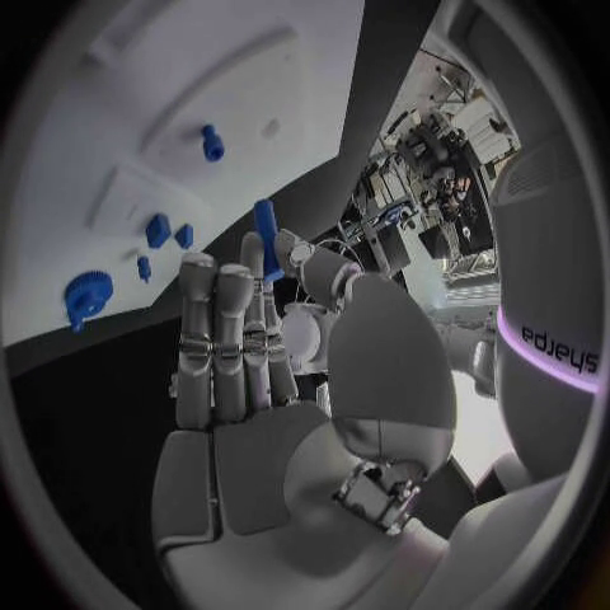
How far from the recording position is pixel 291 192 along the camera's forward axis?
239 millimetres

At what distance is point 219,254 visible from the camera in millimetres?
283

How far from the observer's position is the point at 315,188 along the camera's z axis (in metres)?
0.267

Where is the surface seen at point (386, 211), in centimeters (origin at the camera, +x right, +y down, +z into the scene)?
(65.0, -56.2, 112.0)

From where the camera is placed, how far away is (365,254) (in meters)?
1.215

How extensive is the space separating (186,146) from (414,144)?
2.675m

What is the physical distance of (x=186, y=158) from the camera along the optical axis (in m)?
0.089

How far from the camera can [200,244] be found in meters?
0.208

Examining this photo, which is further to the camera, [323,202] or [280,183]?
[323,202]

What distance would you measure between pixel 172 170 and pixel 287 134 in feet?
0.335

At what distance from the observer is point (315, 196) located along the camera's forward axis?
0.973ft

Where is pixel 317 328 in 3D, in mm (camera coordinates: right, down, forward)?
(28, 33, 291)

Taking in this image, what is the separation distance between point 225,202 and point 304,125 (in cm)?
10.7

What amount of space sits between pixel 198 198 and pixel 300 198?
0.600 ft

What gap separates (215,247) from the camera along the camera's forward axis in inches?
9.84

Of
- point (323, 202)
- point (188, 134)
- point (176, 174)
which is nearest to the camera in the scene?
point (188, 134)

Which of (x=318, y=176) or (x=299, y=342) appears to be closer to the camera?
(x=318, y=176)
